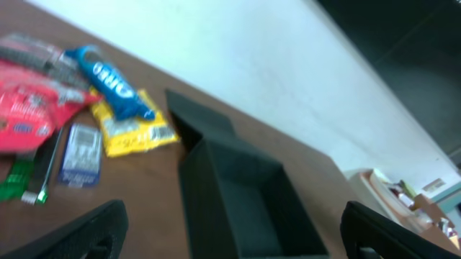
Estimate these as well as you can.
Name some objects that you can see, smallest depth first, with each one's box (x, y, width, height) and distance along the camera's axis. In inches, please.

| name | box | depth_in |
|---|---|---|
| green packet | [0, 130, 62, 74] | 8.6 |
| red snack bag | [0, 60, 100, 93] | 8.7 |
| dark blue small packet | [58, 124, 44, 64] | 10.1 |
| yellow snack packet | [91, 89, 88, 68] | 12.6 |
| blue snack packet | [65, 45, 91, 75] | 12.6 |
| clear plastic packet | [0, 33, 90, 58] | 12.6 |
| black open box | [167, 92, 161, 167] | 17.1 |

